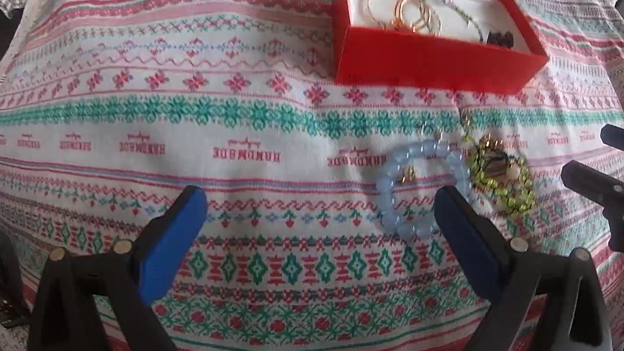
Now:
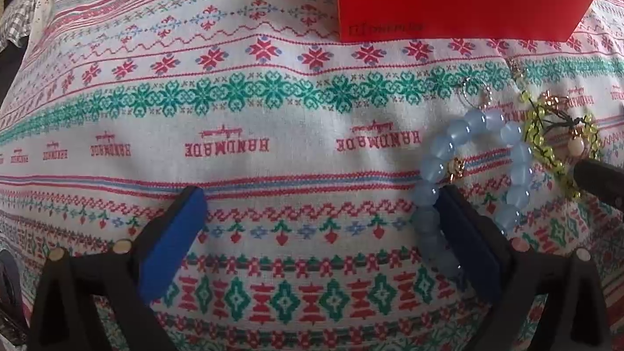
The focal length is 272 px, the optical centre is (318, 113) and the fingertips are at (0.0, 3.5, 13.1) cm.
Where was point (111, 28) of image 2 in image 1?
[137, 36]
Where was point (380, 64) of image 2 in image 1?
[363, 104]
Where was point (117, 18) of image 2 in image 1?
[140, 25]
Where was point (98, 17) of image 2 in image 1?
[116, 18]
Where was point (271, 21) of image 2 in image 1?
[284, 60]
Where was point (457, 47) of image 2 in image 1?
[421, 96]
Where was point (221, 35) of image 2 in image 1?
[244, 66]
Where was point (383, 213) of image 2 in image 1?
[359, 209]
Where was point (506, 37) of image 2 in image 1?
[464, 89]
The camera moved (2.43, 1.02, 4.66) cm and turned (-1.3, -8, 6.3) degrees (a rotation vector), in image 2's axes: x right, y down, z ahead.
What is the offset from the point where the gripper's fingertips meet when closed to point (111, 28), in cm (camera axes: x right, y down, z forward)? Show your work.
In image 1: (137, 36)
Lens distortion: too large to triangulate
Depth by eye: about 15.1 cm
Right of the camera: about -15.4 cm
Down from the camera: about -6.3 cm
Offset = (right, down, depth) - fingertips = (-15.4, -6.3, 15.1) - (0.0, 3.5, 13.1) = (-15.4, -9.8, 2.0) cm
If I closed now, would that point be between the fingertips? no
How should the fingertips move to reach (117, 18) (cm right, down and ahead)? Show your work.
In image 1: (140, 25)
Lens distortion: too large to triangulate
Depth by eye: about 16.0 cm
Right of the camera: about -15.8 cm
Down from the camera: about -7.5 cm
Offset = (right, down, depth) - fingertips = (-15.8, -7.5, 16.0) - (0.0, 3.5, 13.1) = (-15.8, -11.0, 2.9) cm
If I closed now, would that point be between the fingertips? no
